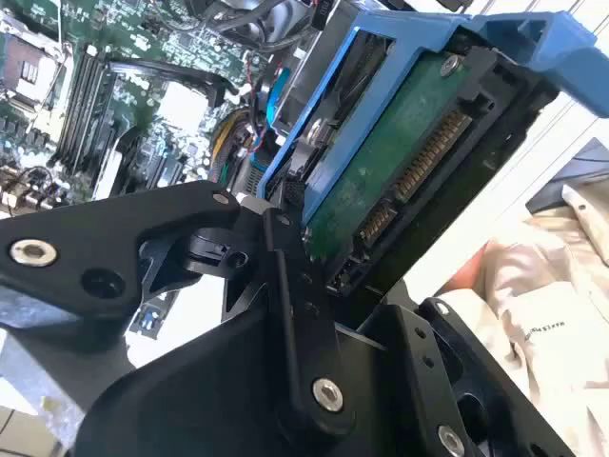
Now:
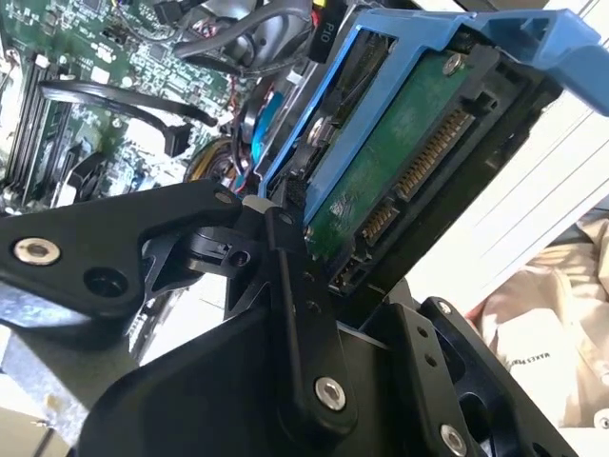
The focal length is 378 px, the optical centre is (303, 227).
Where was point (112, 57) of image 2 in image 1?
[147, 46]
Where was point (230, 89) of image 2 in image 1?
[246, 70]
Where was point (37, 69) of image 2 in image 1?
[86, 58]
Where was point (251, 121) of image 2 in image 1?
[267, 89]
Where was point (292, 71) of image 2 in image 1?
[298, 48]
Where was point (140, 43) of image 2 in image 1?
[171, 33]
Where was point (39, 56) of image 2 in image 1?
[90, 46]
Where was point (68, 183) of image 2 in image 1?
[115, 149]
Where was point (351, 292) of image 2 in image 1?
moved
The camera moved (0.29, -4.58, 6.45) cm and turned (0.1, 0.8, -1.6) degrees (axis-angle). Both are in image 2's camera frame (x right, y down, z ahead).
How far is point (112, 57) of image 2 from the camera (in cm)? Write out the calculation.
In image 1: (147, 46)
Lens distortion: small
With the camera's turn undone = (147, 46) rotated by (-0.1, -0.8, 1.6) degrees = (146, 41)
Disparity in x = 146 − 112 = 34 px
Pixels from centre = 146 − 303 = -157 px
Depth = (focal length × move right − pixels from centre × move ahead) ÷ disparity = (378 × 0.29 − (-157) × 6.45) ÷ 34 = (109.62 − (-1012.65)) ÷ 34 = 1122.27 ÷ 34 = 33.0 cm
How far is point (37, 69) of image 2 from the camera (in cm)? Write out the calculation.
In image 1: (86, 58)
Lens distortion: small
With the camera's turn undone = (86, 58) rotated by (-0.1, -0.8, 1.6) degrees = (84, 51)
Disparity in x = 84 − 37 = 47 px
Pixels from centre = 84 − 303 = -219 px
Depth = (focal length × move right − pixels from centre × move ahead) ÷ disparity = (378 × 0.29 − (-219) × 6.45) ÷ 47 = (109.62 − (-1412.55)) ÷ 47 = 1522.17 ÷ 47 = 32.4 cm
